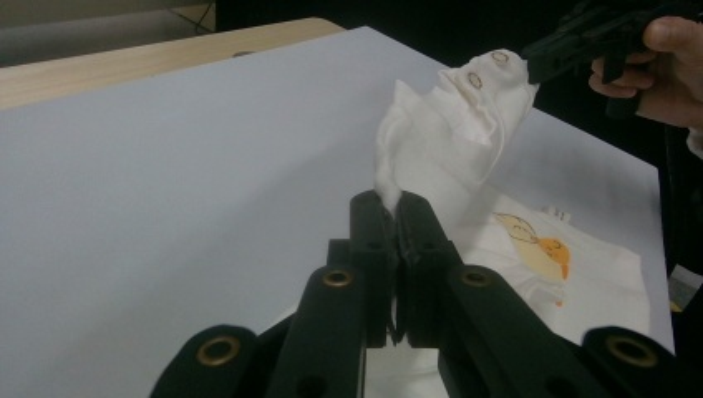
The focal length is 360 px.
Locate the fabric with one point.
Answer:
(448,133)

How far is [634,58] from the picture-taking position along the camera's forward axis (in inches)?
11.43

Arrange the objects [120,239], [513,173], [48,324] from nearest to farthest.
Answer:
[48,324] < [120,239] < [513,173]

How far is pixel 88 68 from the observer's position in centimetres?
37.1

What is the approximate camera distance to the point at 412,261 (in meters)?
0.08

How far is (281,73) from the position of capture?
1.356ft

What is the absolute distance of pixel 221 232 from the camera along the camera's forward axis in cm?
23.4

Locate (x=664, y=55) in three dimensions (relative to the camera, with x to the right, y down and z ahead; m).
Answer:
(0.267, -0.123, 0.307)

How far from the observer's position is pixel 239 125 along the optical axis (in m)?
0.32

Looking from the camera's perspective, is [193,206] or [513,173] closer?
[193,206]

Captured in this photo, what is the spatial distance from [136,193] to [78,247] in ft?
0.16

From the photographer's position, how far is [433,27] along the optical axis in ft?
2.58

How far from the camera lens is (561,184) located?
398 millimetres

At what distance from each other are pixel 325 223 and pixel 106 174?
0.506ft

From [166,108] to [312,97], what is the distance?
147 mm

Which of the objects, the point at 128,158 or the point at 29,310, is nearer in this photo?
the point at 29,310

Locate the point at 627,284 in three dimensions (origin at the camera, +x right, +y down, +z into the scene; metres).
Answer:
(0.231, 0.071, 0.299)

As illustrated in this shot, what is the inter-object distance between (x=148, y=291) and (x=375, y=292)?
0.553 ft
